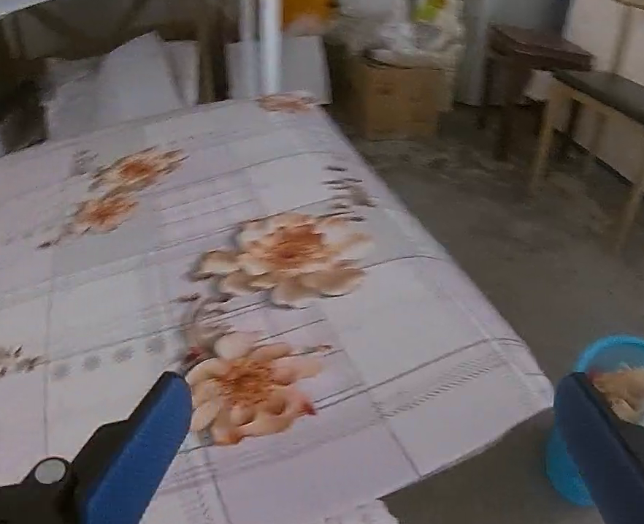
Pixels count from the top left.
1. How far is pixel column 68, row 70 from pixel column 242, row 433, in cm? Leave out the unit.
136.8
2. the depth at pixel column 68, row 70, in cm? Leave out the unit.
114.4
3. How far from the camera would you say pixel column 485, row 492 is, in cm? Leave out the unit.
62.1
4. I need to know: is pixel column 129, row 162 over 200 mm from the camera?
yes
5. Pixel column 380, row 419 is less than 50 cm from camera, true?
yes
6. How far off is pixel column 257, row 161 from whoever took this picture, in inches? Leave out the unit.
18.5
